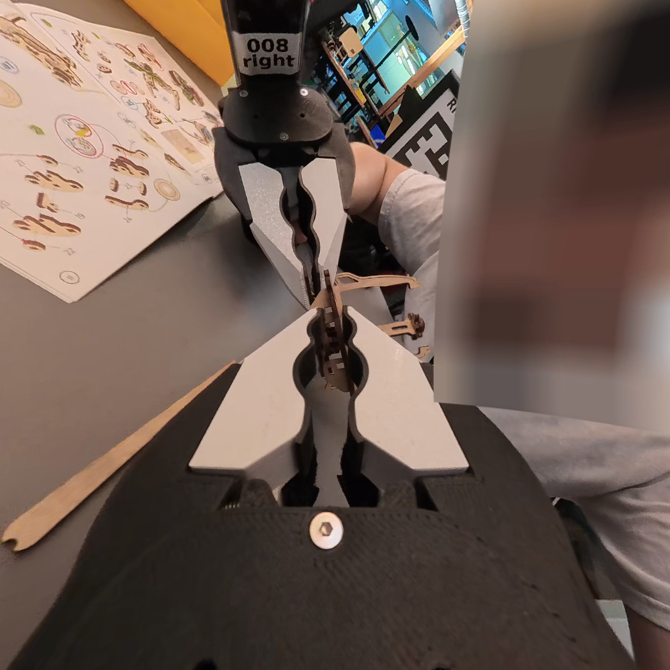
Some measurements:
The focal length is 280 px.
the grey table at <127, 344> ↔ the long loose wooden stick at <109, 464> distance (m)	0.052
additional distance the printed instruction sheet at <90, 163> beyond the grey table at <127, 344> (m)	0.021
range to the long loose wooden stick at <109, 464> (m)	0.103
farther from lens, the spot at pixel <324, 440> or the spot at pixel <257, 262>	spot at pixel <257, 262>
